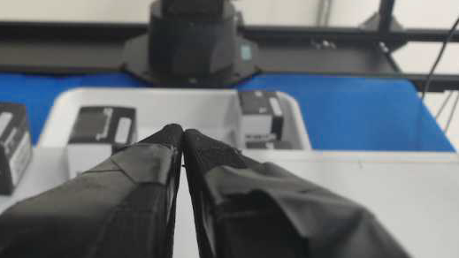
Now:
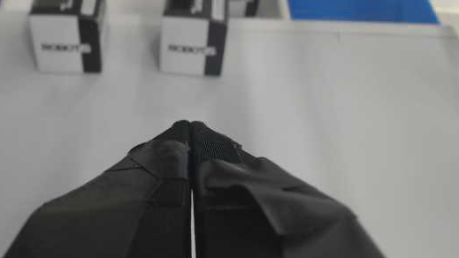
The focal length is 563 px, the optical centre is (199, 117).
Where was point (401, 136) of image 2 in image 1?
[433, 256]
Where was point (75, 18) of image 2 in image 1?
[109, 146]
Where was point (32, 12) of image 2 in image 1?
[69, 142]
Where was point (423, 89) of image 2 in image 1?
[449, 211]
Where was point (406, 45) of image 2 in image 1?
[427, 171]
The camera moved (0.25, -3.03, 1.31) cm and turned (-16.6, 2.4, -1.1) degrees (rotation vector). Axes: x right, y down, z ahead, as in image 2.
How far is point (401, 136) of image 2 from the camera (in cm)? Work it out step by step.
In image 1: (433, 256)
Lens distortion: small
Without the rotation = (433, 256) rotated by (16.6, -2.4, 1.1) degrees = (398, 93)
Disparity in y = 93 - 136 = -43 px
Pixels from centre = 93 - 117 = -24 px
Depth = (focal length * move down - pixels from centre * move ahead) / disparity = (563 * (-3.03) - (-24) * 1.31) / (-43) = (-1705.89 - (-31.44)) / (-43) = -1674.45 / (-43) = 38.9 cm
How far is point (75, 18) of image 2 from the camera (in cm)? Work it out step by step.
In image 1: (109, 146)
Lens distortion: small
Without the rotation = (109, 146) rotated by (16.6, -2.4, 1.1) degrees = (83, -22)
Disparity in y = -22 - 18 = -40 px
Pixels from centre = -22 - 117 = -139 px
Depth = (focal length * move down - pixels from centre * move ahead) / disparity = (563 * (-3.03) - (-139) * 1.31) / (-40) = (-1705.89 - (-182.09)) / (-40) = -1523.8 / (-40) = 38.1 cm
